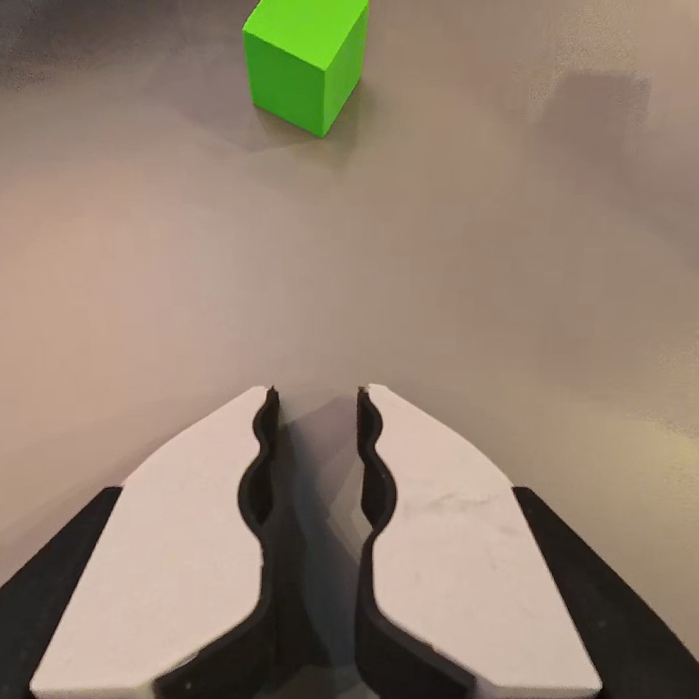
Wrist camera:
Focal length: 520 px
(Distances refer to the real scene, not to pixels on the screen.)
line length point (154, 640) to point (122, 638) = 0.004 metres.
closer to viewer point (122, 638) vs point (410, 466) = Point (122, 638).
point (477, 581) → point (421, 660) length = 0.016 metres.
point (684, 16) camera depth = 0.199 metres.
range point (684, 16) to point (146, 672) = 0.242 metres.
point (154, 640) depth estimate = 0.060 metres.
